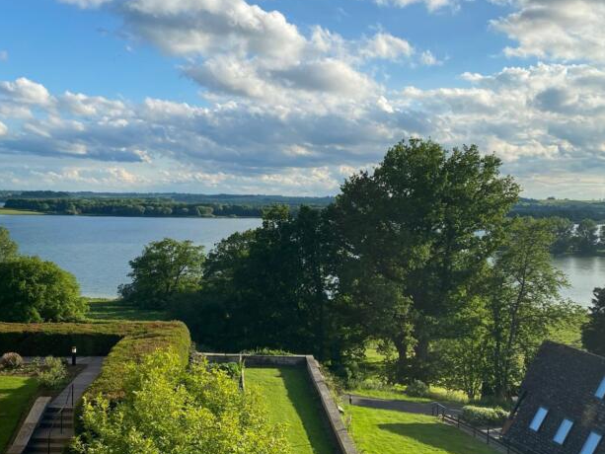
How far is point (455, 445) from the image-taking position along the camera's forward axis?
22.1 meters

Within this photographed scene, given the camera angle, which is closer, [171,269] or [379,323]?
[379,323]

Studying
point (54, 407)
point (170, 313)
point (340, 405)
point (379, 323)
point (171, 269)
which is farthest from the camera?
point (171, 269)

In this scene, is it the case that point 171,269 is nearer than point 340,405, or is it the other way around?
point 340,405

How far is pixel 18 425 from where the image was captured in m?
18.9

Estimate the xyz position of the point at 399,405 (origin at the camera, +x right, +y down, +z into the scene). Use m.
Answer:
(4.84, 8.98, 29.51)

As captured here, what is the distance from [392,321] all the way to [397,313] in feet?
2.03

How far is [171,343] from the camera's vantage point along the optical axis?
75.9 ft

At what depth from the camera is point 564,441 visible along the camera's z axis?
23.4 metres

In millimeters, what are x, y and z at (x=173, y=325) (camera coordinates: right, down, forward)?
(-6578, 4998, 29071)

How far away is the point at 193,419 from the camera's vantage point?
1082cm

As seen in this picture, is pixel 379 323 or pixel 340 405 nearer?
pixel 340 405

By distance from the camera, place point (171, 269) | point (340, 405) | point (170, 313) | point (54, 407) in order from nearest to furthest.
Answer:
point (54, 407), point (340, 405), point (170, 313), point (171, 269)

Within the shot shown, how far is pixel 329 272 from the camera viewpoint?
42178mm

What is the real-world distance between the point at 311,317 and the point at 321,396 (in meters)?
18.6

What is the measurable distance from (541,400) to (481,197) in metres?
15.1

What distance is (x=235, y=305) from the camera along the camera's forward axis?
4274cm

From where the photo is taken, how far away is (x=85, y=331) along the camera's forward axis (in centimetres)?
2914

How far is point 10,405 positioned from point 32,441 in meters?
3.57

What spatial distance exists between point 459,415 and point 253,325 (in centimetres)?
1796

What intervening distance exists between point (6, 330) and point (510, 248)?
30610 millimetres

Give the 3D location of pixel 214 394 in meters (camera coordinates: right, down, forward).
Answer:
(-2.06, 3.92, 13.46)

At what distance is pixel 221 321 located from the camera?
42.7 metres
